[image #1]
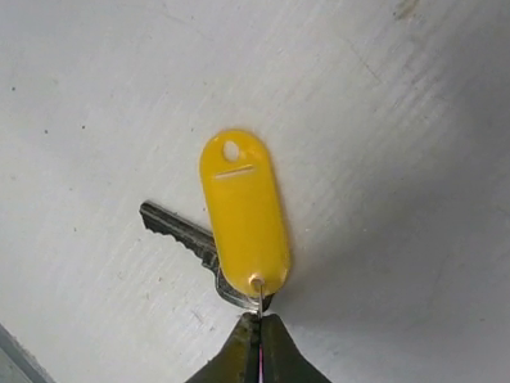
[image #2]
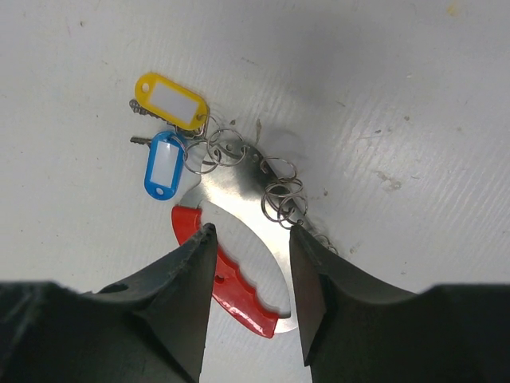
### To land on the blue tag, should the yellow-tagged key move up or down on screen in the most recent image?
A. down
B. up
A

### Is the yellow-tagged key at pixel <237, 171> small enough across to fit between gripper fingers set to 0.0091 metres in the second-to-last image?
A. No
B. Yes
A

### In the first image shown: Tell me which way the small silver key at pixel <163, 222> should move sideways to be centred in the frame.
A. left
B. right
B

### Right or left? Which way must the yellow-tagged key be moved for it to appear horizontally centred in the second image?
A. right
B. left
A

